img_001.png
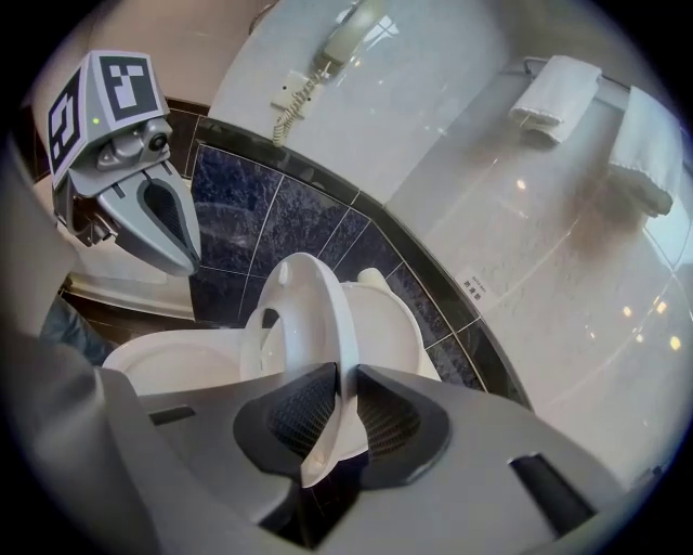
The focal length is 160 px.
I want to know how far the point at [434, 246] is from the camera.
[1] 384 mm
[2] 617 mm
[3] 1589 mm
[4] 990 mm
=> [1] 384 mm
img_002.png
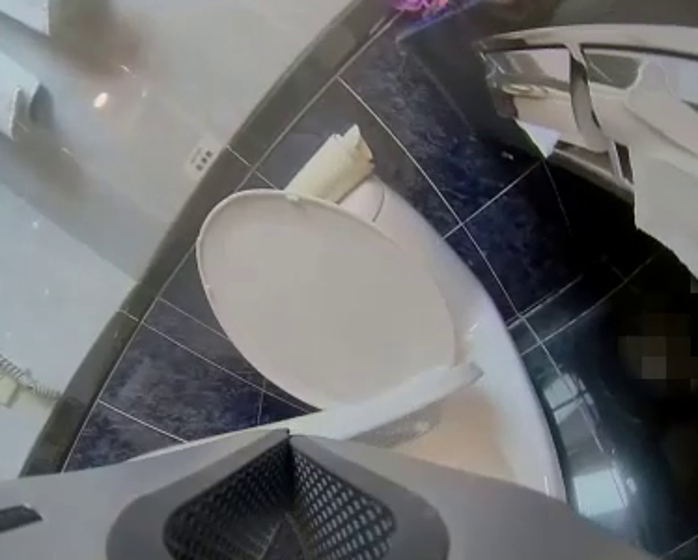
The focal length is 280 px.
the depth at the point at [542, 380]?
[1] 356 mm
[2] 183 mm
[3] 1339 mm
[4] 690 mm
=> [4] 690 mm
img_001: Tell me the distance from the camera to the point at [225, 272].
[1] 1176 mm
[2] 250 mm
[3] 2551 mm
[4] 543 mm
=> [4] 543 mm
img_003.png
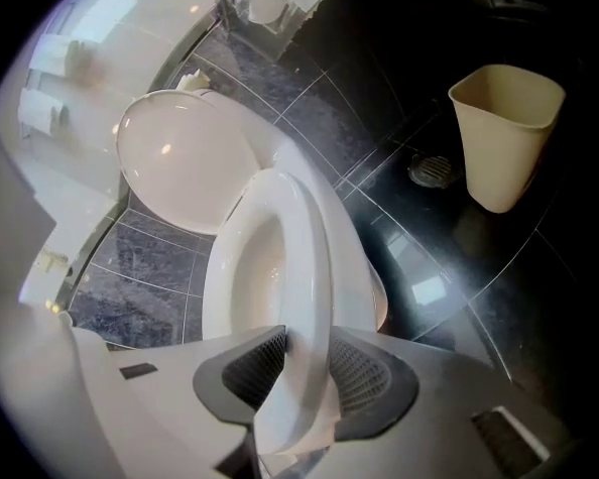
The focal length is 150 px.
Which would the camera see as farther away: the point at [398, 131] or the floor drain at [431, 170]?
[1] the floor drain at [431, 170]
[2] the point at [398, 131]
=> [2] the point at [398, 131]
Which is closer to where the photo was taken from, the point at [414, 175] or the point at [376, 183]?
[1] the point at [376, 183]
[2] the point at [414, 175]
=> [2] the point at [414, 175]
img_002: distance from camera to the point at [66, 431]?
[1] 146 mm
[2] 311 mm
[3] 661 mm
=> [2] 311 mm
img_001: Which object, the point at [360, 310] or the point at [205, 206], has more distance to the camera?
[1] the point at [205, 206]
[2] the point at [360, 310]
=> [1] the point at [205, 206]
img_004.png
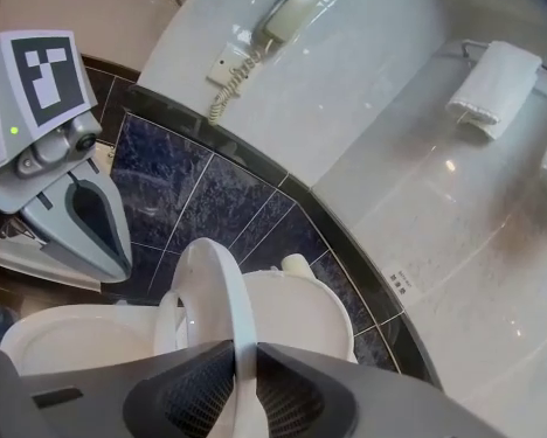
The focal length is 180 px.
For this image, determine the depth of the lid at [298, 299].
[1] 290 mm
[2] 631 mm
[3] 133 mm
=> [1] 290 mm
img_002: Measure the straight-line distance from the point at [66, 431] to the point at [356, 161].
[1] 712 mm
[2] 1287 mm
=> [1] 712 mm
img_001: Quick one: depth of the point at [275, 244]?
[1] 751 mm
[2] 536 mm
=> [2] 536 mm
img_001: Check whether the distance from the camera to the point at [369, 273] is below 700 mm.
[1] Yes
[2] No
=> [1] Yes
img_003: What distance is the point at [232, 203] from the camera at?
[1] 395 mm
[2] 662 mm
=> [1] 395 mm
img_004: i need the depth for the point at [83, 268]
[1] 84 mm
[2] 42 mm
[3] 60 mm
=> [1] 84 mm
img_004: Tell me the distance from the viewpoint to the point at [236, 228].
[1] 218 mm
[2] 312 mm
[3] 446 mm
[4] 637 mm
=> [4] 637 mm
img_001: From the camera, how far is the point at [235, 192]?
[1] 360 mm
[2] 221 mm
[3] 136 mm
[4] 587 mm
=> [1] 360 mm
